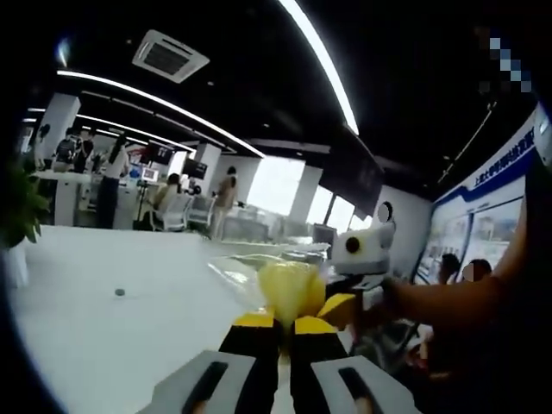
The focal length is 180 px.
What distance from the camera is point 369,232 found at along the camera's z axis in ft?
0.81

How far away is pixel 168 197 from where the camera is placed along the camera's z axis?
208.3 cm

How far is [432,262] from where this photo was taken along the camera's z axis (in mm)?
2220

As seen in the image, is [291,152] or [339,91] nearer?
[339,91]

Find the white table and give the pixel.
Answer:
[103,336]

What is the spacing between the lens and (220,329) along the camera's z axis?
16.64 inches

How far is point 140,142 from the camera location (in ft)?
13.67

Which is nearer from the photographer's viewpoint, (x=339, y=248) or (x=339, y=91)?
(x=339, y=248)

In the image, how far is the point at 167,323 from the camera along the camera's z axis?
35.2 cm

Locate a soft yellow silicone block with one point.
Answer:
(289, 289)

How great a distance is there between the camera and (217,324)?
44.0cm

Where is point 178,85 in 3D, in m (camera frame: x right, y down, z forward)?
(-1.878, -2.398, 2.095)

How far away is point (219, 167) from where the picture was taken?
5.63m

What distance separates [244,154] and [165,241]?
16.553 feet

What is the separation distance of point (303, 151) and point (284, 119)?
1.26m

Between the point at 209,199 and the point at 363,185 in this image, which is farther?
the point at 209,199

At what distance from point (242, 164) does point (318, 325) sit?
5.72 meters

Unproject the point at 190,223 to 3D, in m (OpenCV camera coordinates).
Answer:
(-1.571, 0.021, 2.735)

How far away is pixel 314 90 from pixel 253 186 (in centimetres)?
349.8
